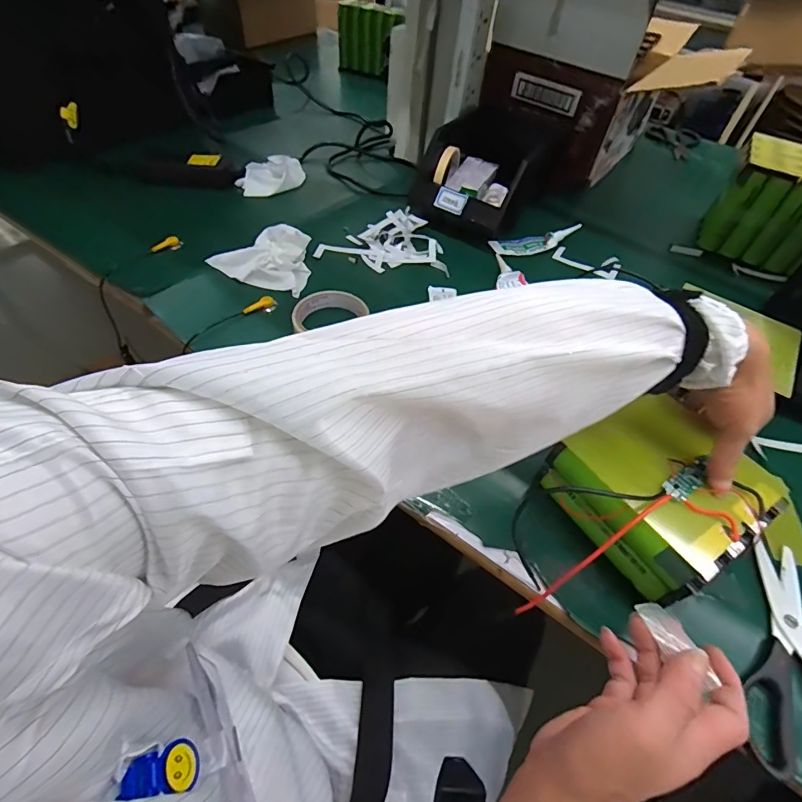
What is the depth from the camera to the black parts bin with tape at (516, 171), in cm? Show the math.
Edges: (518, 110), (461, 238)
Physical size across the line of sight ≈ 23.1 cm
Size in pixels = √((518 − 461)² + (238 − 110)²) = 140 px
Focal length ≈ 440 px
Distance = focal length × physical size ÷ size in pixels = 440 × 23.1 ÷ 140 = 72.6 cm
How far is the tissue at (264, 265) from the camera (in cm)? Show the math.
Edges: (206, 259), (304, 288)
Physical size across the line of sight ≈ 14.3 cm
Size in pixels = √((304 − 206)² + (288 − 259)²) = 102 px
Distance = focal length × physical size ÷ size in pixels = 440 × 14.3 ÷ 102 = 61.7 cm
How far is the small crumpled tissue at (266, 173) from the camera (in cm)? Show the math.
Edges: (236, 186), (302, 166)
Physical size across the line of sight ≈ 12.4 cm
Size in pixels = √((302 − 236)² + (186 − 166)²) = 69 px
Distance = focal length × physical size ÷ size in pixels = 440 × 12.4 ÷ 69 = 79.1 cm
